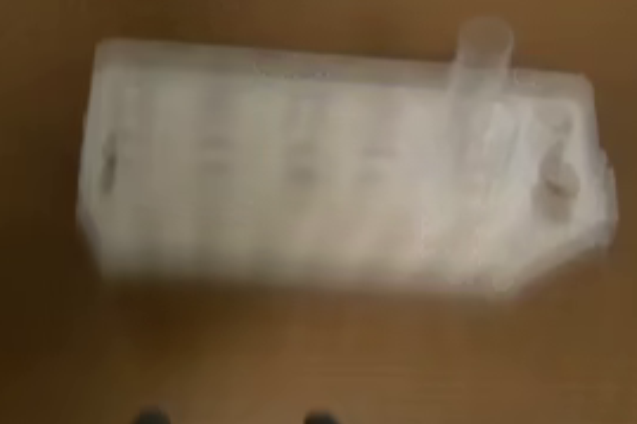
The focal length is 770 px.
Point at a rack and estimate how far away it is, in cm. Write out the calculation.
Position in the image: (301, 197)
Opposite edges: (83, 151), (610, 172)
Size in pixels = √((610 − 83)² + (172 − 151)²) = 527 px
Actual size ≈ 18.1 cm
Distance from the camera = focal length × actual size ÷ size in pixels = 770 × 18.1 ÷ 527 = 26.4 cm
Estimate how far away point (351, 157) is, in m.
0.260
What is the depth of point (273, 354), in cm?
32.3
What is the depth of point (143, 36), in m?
0.371
